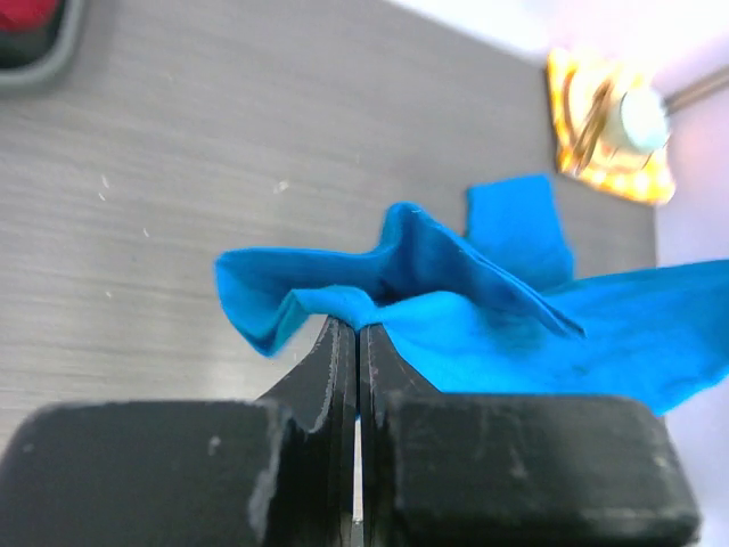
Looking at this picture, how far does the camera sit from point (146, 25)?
50.8 centimetres

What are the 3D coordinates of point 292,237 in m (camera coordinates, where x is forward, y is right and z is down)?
(0.533, -0.087, -0.046)

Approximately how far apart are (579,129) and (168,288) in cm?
65.8

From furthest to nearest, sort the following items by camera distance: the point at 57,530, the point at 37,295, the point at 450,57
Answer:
the point at 450,57
the point at 37,295
the point at 57,530

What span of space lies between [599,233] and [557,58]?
302 millimetres

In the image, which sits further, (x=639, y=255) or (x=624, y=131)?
(x=639, y=255)

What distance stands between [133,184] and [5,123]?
0.127 metres

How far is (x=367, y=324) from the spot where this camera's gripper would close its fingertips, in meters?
0.014

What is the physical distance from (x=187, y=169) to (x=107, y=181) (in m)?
0.081

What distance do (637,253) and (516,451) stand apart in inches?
34.12

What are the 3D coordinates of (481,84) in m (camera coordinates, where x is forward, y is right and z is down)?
(0.692, 0.180, -0.297)

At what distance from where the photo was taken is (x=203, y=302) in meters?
0.482

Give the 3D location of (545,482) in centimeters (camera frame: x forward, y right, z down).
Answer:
(3.1, 1.2, 1.4)

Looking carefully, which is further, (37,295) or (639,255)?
(639,255)

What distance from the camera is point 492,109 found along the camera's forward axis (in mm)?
691

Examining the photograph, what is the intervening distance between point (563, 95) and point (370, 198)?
40.4cm

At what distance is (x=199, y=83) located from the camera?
0.521 meters

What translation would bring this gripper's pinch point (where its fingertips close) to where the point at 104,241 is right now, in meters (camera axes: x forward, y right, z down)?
(0.306, -0.265, -0.054)

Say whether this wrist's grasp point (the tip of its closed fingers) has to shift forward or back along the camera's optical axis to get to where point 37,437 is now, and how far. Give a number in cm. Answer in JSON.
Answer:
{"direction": "back", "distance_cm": 11.7}

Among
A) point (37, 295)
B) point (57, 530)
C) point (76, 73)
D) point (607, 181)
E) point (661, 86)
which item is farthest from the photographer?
point (661, 86)

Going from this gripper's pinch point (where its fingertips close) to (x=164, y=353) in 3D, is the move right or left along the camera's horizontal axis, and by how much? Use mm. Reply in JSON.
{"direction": "left", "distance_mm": 204}

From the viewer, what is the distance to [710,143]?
2.566ft

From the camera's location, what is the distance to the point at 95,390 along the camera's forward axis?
0.430 m

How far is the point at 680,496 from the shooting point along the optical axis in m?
0.030

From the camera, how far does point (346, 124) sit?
1.926 ft

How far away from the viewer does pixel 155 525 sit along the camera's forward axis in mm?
29

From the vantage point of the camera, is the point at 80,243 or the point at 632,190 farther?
the point at 632,190
